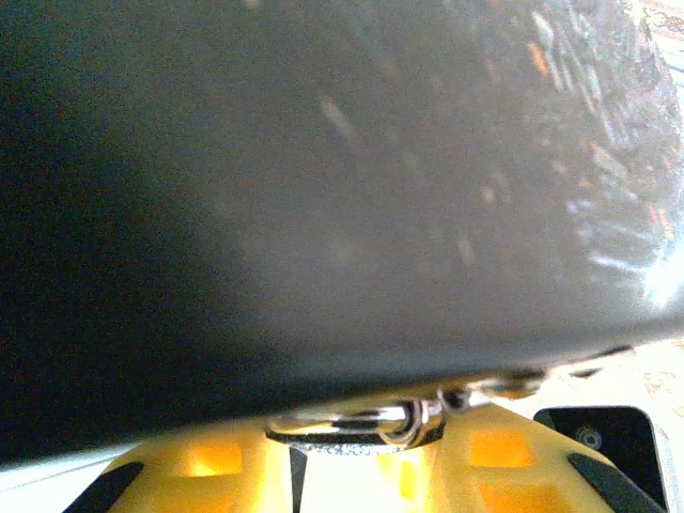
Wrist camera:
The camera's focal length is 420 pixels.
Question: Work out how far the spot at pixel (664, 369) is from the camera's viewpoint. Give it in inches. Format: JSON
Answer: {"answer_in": 23.6}

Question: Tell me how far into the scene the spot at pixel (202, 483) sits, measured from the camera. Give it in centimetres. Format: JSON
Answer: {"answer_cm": 5.8}

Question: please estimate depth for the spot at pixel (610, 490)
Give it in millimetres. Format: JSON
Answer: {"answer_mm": 55}

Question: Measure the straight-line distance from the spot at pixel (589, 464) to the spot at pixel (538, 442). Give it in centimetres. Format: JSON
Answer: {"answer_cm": 0.8}

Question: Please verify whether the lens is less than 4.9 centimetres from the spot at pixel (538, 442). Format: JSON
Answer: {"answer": false}

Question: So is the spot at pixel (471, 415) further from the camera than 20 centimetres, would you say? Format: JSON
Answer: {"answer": false}

